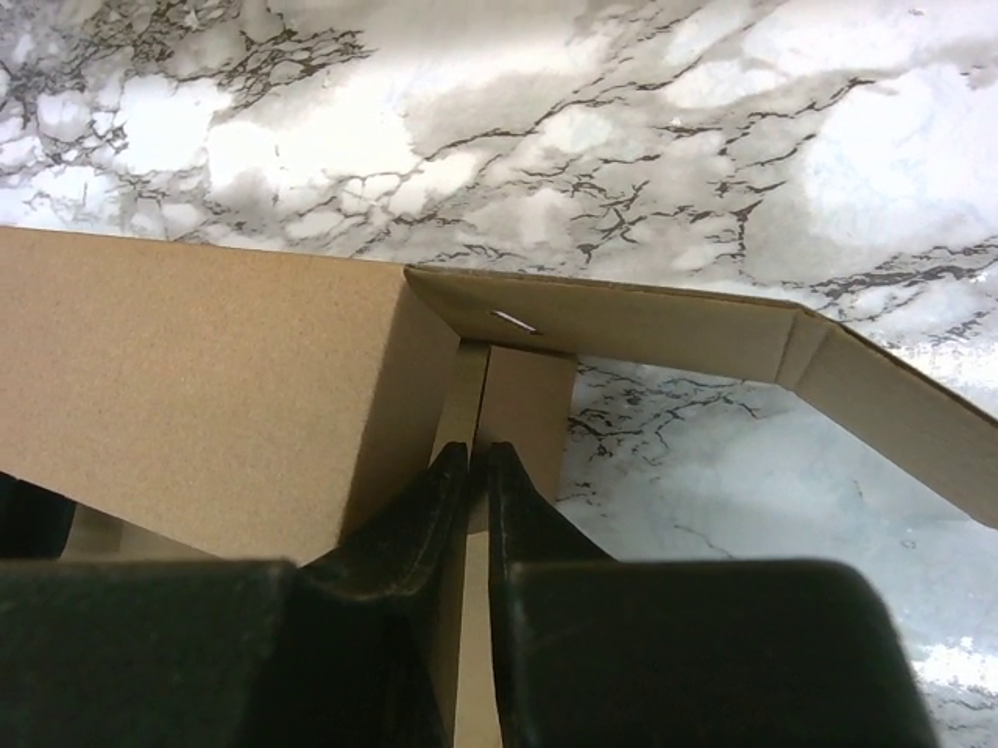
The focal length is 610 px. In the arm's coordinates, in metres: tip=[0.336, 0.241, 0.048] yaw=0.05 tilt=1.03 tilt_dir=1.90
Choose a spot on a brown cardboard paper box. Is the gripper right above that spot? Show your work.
Brown cardboard paper box: pixel (234, 401)
Where the gripper would land: (478, 458)
Error right in the image ≈ -0.011 m
Error up in the image ≈ 0.012 m
Image right, in the arm's axes = (cos(yaw), sin(yaw)) = (cos(0.05), sin(0.05)) = (0.999, 0.050)
Image up, in the arm's axes = (-sin(yaw), cos(yaw)) = (-0.050, 0.999)
Move = error right × image right + error up × image up = -0.011 × (0.999, 0.050) + 0.012 × (-0.050, 0.999) = (-0.012, 0.011) m
New position = tip + move = (0.336, 0.241) + (-0.012, 0.011) = (0.324, 0.252) m
Distance to move = √((-0.012)² + 0.011²) = 0.016 m
Lined up (within 0.02 m)? 0.016 < 0.02, so yes
